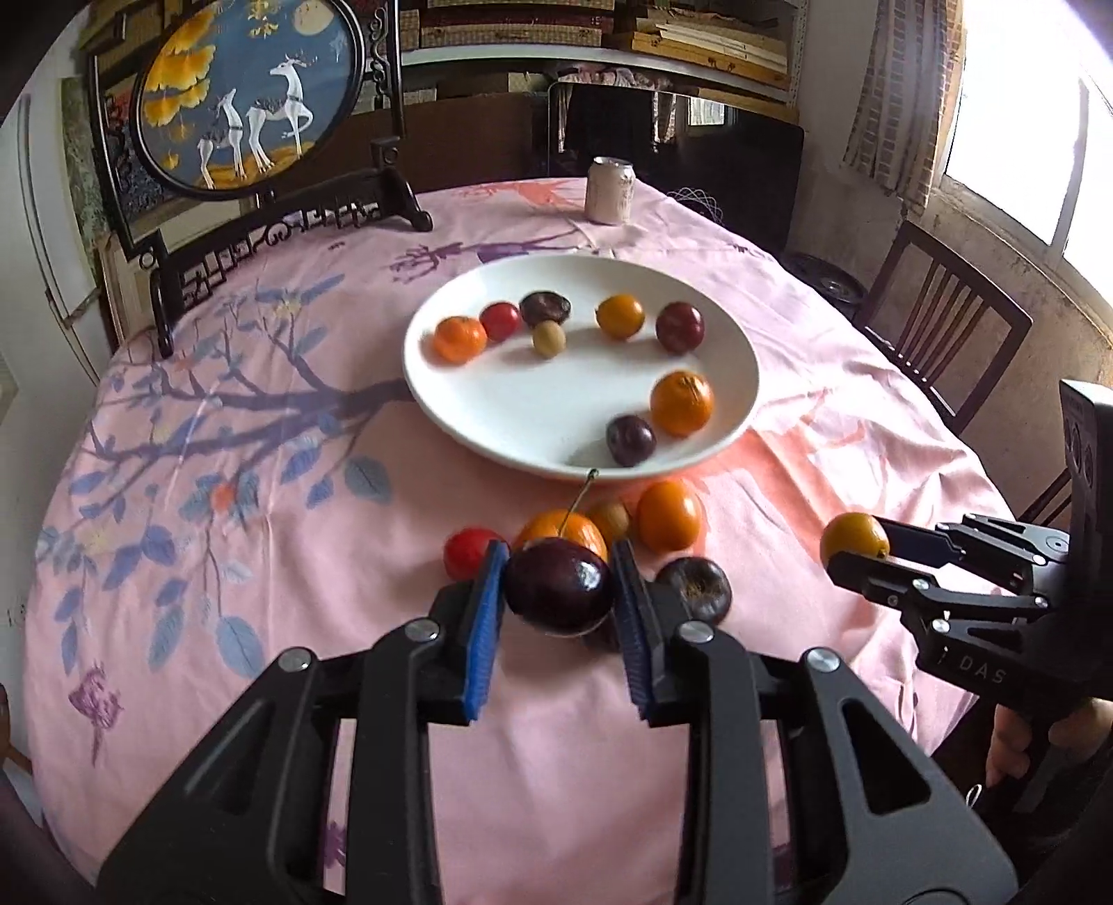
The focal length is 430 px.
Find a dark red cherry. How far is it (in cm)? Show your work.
Position in the image: (558, 583)
Endpoints: (508, 564), (609, 608)
Size in the image = √((609 − 508)² + (608 − 564)²) = 110 px
True size ≈ 2.9 cm
Depth = focal length × true size ÷ size in the image = 430 × 2.9 ÷ 110 = 11.3 cm
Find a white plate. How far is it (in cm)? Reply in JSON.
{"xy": [738, 370], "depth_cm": 29.6}
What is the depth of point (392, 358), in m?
0.313
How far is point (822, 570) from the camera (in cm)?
21.5
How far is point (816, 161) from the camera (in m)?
1.154
